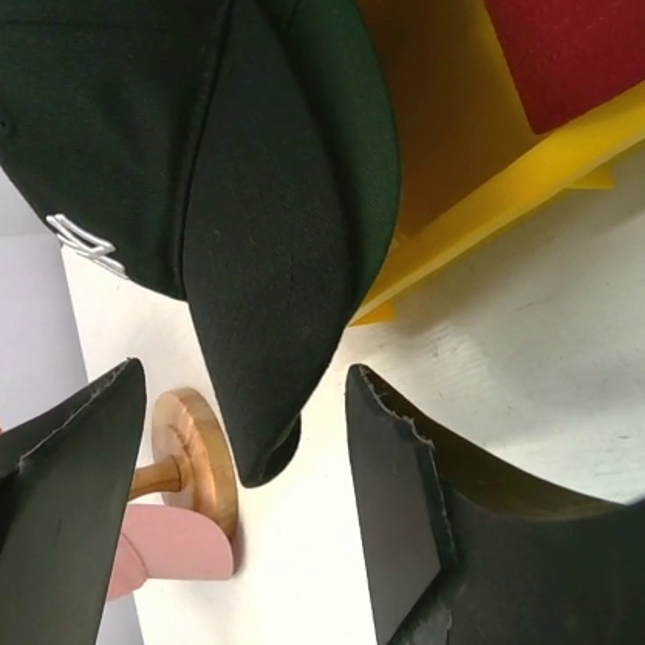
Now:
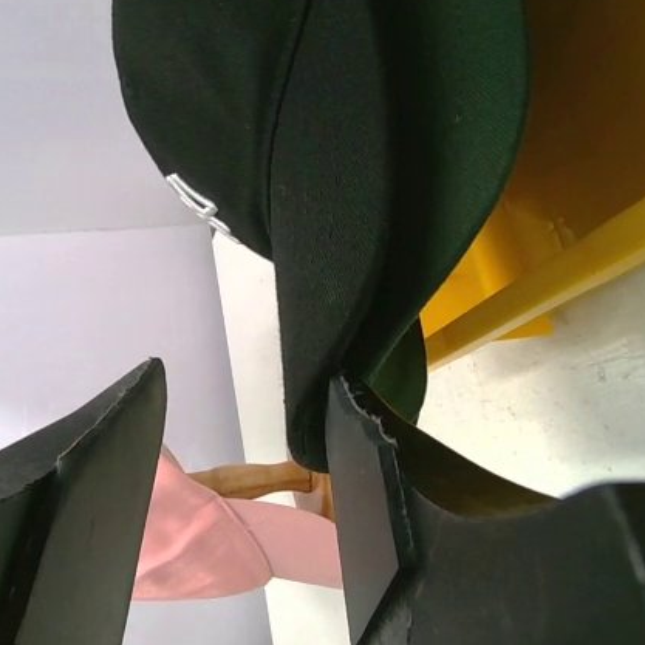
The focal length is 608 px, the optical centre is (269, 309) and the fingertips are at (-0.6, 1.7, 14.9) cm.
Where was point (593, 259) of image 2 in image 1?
[424, 251]
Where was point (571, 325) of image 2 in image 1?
[408, 310]
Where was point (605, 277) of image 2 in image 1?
[435, 266]
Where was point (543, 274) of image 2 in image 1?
[387, 265]
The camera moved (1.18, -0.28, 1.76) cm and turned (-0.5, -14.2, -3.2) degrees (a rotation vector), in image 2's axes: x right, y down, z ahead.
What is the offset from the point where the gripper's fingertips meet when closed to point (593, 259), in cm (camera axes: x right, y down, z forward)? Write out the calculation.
In image 1: (424, 251)
Lens distortion: small, but there's too little parallax to triangulate reliably
Depth by eye ~ 17.0 cm
Right of the camera = (x - centre x) * depth / focal length = (593 - 269) * 17.0 / 608 = 9.1 cm
Down from the camera = (y - centre y) * depth / focal length = (259 - 309) * 17.0 / 608 = -1.4 cm
Offset = (right, down, depth) - fingertips = (9.1, -1.4, 17.0) - (-0.6, 1.7, 14.9) = (9.7, -3.1, 2.1) cm
Between the fingers? no
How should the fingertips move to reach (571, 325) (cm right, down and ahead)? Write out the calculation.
In image 1: (408, 310)
Lens distortion: small
With the camera's turn undone = (408, 310) rotated by (0.5, 14.2, 3.2) degrees = (580, 317)
Shift in x = 580 - 571 = 9 px, too small to triangulate
Depth by eye ~ 26.1 cm
Right of the camera = (x - centre x) * depth / focal length = (571 - 269) * 26.1 / 608 = 13.0 cm
Down from the camera = (y - centre y) * depth / focal length = (325 - 309) * 26.1 / 608 = 0.7 cm
Offset = (right, down, depth) - fingertips = (13.0, 0.7, 26.1) - (-0.6, 1.7, 14.9) = (13.6, -1.0, 11.2) cm
Between the fingers? no
